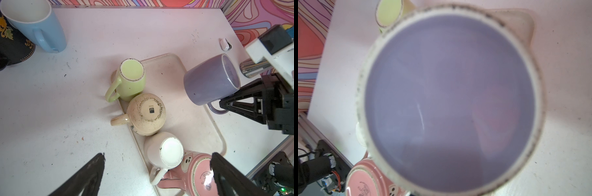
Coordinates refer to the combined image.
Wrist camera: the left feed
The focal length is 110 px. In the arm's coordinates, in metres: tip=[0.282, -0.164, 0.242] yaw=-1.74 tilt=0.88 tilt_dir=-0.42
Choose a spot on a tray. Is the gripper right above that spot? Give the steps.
Tray: at (219, 137)
Spot straight below the gripper: (132, 149)
Gap right in the picture ≈ 0.296 m
Gap up in the picture ≈ 0.032 m
Picture right, in the arm's axes = (cos(yaw), sin(yaw)) = (cos(-1.74), sin(-1.74)) = (-0.168, -0.986)
Picture up, in the arm's axes = (-sin(yaw), cos(yaw)) = (0.986, -0.168)
Move = gap right · picture right + gap up · picture up = 0.296 · (-0.168, -0.986) + 0.032 · (0.986, -0.168) = (-0.018, -0.297) m
Goal = tip + move = (0.282, -0.164) + (-0.018, -0.297) = (0.264, -0.461) m
Length of the move = √((-0.018)² + (-0.297)²) = 0.298 m
Lined up (within 0.02 m)? 0.298 ≥ 0.02, so no
